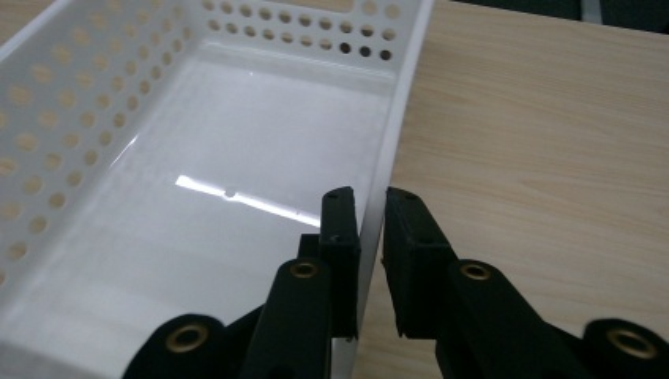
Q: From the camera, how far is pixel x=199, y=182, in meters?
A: The camera is 0.206m from pixel x=199, y=182.
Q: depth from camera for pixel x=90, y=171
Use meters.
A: Depth: 0.204m.
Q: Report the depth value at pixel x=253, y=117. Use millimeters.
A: Around 236mm.
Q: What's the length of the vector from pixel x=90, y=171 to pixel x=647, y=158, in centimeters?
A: I'd say 33.6cm.
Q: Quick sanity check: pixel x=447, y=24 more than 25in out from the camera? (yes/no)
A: no
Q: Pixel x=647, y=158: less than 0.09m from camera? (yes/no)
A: no
